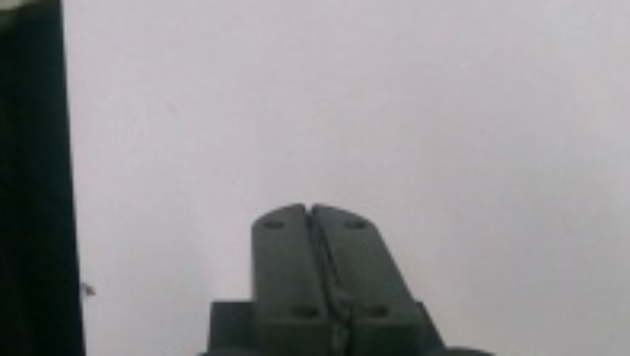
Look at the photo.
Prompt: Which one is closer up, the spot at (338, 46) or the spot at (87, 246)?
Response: The spot at (87, 246).

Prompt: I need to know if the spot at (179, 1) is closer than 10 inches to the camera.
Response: Yes.

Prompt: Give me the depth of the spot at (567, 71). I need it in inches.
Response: 6.8 inches.

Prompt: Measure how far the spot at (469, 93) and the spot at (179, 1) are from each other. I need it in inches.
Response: 3.1 inches.

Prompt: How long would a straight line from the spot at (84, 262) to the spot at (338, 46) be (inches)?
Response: 3.2 inches.

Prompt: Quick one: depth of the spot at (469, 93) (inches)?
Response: 6.7 inches.

